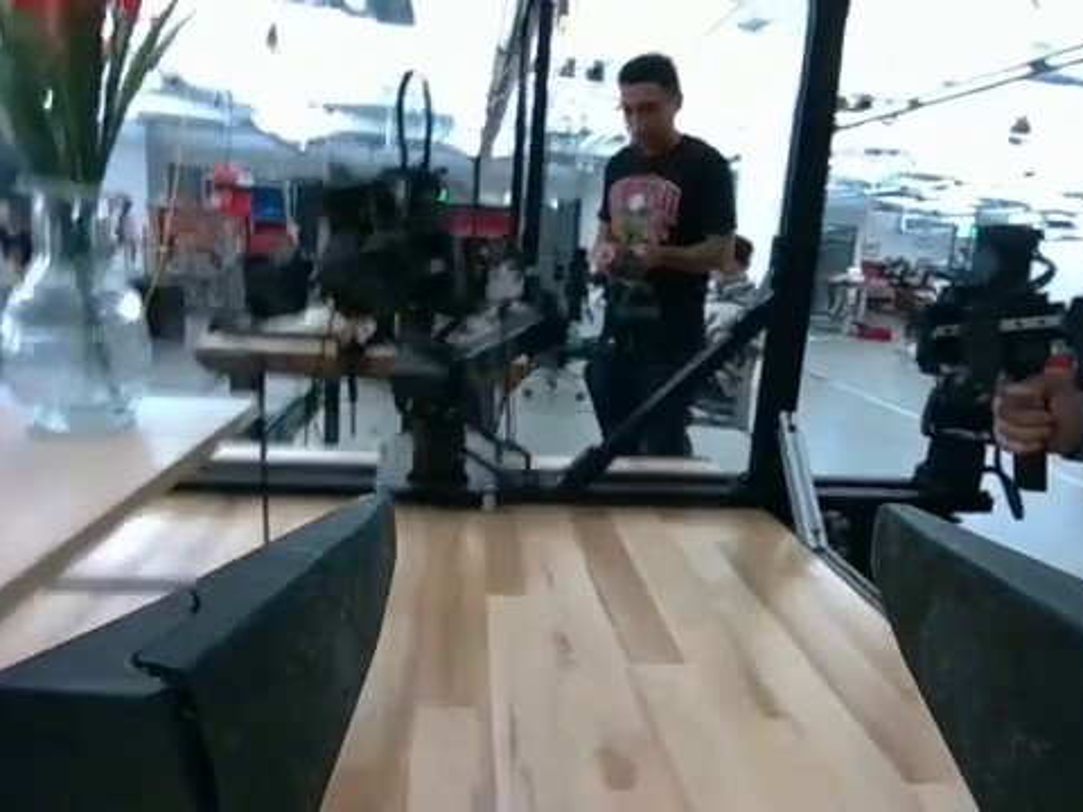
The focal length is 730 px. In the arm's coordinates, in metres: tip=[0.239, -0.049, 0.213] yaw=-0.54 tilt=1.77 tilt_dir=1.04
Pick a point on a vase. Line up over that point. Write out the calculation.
Vase: pixel (75, 352)
Spot straight below the gripper: below the image
Offset right in the image ≈ -0.303 m
Offset up in the image ≈ 0.311 m
Image right, in the arm's axes = (cos(yaw), sin(yaw)) = (cos(-0.54), sin(-0.54)) = (0.858, -0.514)
Image up, in the arm's axes = (-sin(yaw), cos(yaw)) = (0.514, 0.858)
Move = offset right · image right + offset up · image up = -0.303 · (0.858, -0.514) + 0.311 · (0.514, 0.858) = (-0.100, 0.423) m
Target = tip + move = (0.239, -0.049) + (-0.100, 0.423) = (0.139, 0.374) m
Length of the move = √((-0.100)² + 0.423²) = 0.435 m
Lined up before moving (within 0.02 m)? 0.435 ≥ 0.02, so no
